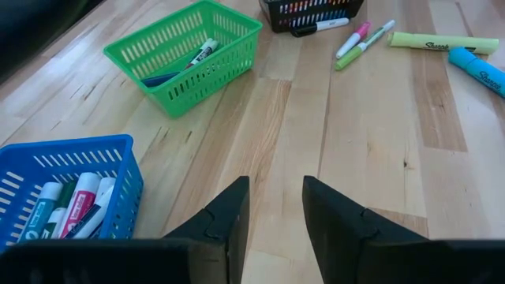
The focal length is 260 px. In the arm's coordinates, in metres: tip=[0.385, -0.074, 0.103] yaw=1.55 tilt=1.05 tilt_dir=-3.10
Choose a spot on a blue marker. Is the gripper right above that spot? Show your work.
Blue marker: pixel (483, 71)
Where the gripper would land: (283, 262)
Gap right in the picture ≈ 0.231 m
Gap up in the picture ≈ 0.185 m
Picture right, in the arm's axes = (cos(yaw), sin(yaw)) = (cos(1.55), sin(1.55)) = (0.021, 1.000)
Picture up, in the arm's axes = (-sin(yaw), cos(yaw)) = (-1.000, 0.021)
Move = gap right × picture right + gap up × picture up = 0.231 × (0.021, 1.000) + 0.185 × (-1.000, 0.021) = (-0.180, 0.235) m
New position = tip + move = (0.385, -0.074) + (-0.180, 0.235) = (0.205, 0.161) m
Distance to move = √((-0.180)² + 0.235²) = 0.296 m
Lined up (within 0.02 m)? 0.296 ≥ 0.02, so no
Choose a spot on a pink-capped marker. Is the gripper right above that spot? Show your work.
Pink-capped marker: pixel (360, 34)
Where the gripper would land: (283, 262)
Gap right in the picture ≈ 0.122 m
Gap up in the picture ≈ 0.276 m
Picture right, in the arm's axes = (cos(yaw), sin(yaw)) = (cos(1.55), sin(1.55)) = (0.021, 1.000)
Picture up, in the arm's axes = (-sin(yaw), cos(yaw)) = (-1.000, 0.021)
Move = gap right × picture right + gap up × picture up = 0.122 × (0.021, 1.000) + 0.276 × (-1.000, 0.021) = (-0.273, 0.128) m
New position = tip + move = (0.385, -0.074) + (-0.273, 0.128) = (0.112, 0.054) m
Distance to move = √((-0.273)² + 0.128²) = 0.302 m
Lined up (within 0.02 m)? 0.302 ≥ 0.02, so no
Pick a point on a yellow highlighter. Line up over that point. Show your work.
Yellow highlighter: pixel (400, 39)
Where the gripper would land: (283, 262)
Gap right in the picture ≈ 0.169 m
Gap up in the picture ≈ 0.258 m
Picture right, in the arm's axes = (cos(yaw), sin(yaw)) = (cos(1.55), sin(1.55)) = (0.021, 1.000)
Picture up, in the arm's axes = (-sin(yaw), cos(yaw)) = (-1.000, 0.021)
Move = gap right × picture right + gap up × picture up = 0.169 × (0.021, 1.000) + 0.258 × (-1.000, 0.021) = (-0.254, 0.174) m
New position = tip + move = (0.385, -0.074) + (-0.254, 0.174) = (0.131, 0.100) m
Distance to move = √((-0.254)² + 0.174²) = 0.308 m
Lined up to begin with (within 0.02 m)? 0.308 ≥ 0.02, so no
